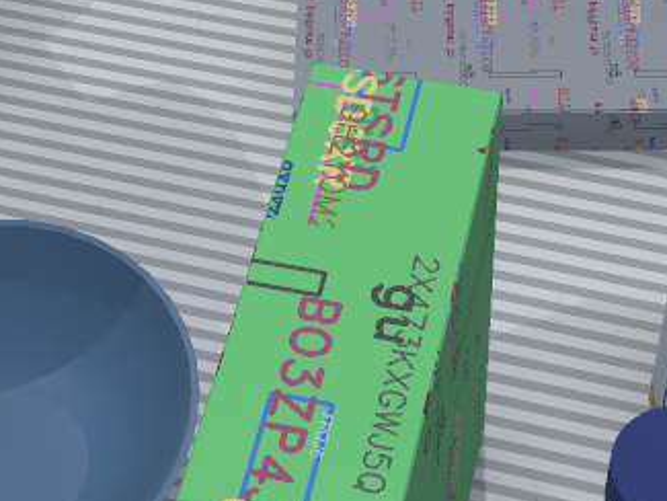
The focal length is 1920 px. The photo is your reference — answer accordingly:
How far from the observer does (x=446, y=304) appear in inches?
21.76

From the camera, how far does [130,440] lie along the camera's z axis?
764 millimetres

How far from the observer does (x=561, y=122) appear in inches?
32.81

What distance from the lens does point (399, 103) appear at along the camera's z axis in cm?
59.4

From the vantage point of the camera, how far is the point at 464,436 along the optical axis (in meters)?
0.683
